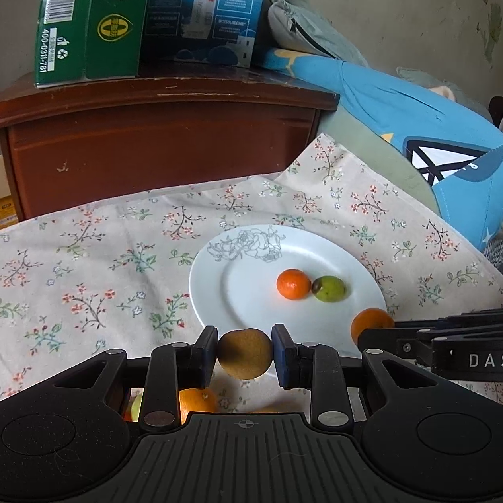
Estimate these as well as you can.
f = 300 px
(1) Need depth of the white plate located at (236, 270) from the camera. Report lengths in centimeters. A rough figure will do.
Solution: 31
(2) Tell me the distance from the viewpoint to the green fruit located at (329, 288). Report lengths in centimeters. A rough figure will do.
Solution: 28
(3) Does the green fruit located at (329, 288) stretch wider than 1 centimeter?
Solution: Yes.
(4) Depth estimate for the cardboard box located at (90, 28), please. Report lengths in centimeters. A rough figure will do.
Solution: 19
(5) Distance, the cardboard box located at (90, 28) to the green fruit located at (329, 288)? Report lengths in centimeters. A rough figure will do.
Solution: 36
